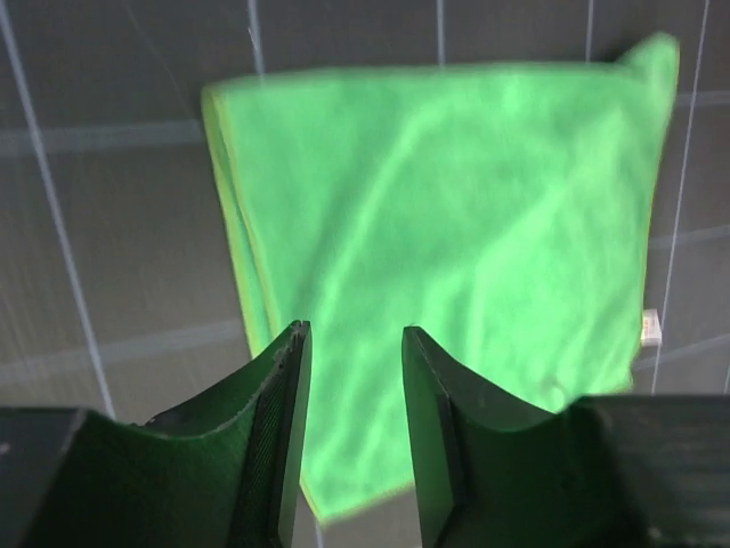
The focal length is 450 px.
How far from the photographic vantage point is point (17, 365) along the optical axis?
0.223 metres

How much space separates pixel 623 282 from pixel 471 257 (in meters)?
0.147

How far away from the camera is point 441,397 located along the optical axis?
84 millimetres

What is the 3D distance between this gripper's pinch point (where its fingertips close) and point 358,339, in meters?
0.138

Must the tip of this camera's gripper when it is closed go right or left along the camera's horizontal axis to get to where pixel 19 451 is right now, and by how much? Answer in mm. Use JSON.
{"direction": "left", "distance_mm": 21}

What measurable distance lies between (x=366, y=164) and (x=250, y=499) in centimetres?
21.4

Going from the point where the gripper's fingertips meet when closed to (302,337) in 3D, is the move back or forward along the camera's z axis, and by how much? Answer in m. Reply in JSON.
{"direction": "back", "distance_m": 0.020}

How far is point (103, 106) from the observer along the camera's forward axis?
0.682 ft

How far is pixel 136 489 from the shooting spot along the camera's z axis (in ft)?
0.136

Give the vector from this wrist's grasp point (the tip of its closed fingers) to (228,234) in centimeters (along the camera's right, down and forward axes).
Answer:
(-7.1, -4.1, 9.3)

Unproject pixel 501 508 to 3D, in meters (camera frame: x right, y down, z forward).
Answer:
(0.017, 0.029, 0.056)

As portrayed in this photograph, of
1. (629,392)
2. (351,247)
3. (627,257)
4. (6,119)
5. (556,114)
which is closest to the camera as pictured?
(6,119)

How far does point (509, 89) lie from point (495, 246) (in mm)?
98

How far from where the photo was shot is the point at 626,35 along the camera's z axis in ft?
0.973

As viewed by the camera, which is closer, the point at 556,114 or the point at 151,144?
the point at 151,144

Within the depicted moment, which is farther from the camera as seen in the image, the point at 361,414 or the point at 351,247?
the point at 361,414

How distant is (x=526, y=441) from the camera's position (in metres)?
0.044

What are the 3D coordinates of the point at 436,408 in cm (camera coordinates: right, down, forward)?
(1.3, 2.4, 8.2)

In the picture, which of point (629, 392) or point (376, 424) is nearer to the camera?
point (376, 424)

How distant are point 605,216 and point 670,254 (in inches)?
3.41

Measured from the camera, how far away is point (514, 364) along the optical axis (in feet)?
1.094

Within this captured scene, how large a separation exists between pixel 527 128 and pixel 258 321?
208mm

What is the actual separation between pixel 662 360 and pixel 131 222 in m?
0.433

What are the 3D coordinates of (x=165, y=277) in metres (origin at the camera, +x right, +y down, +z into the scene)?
(-0.106, 0.001, 0.237)

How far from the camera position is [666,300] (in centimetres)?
37.8

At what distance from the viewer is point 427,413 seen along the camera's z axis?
0.307ft

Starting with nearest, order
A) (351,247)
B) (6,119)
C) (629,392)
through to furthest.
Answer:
(6,119)
(351,247)
(629,392)
